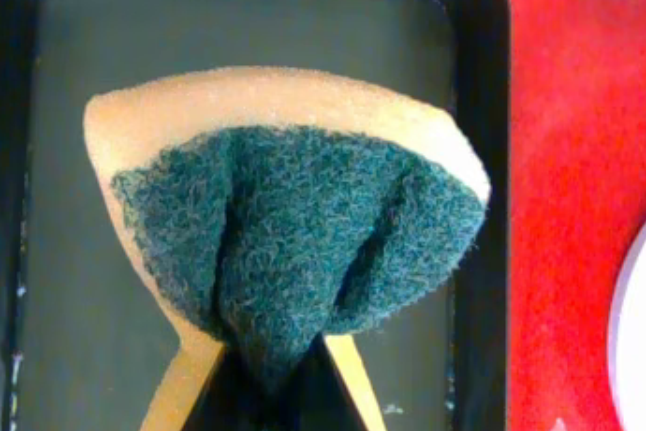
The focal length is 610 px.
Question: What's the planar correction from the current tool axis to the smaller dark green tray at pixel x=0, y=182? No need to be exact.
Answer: left 10 centimeters; down 4 centimeters

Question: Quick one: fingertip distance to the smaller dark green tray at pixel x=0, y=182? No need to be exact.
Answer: 16 centimeters

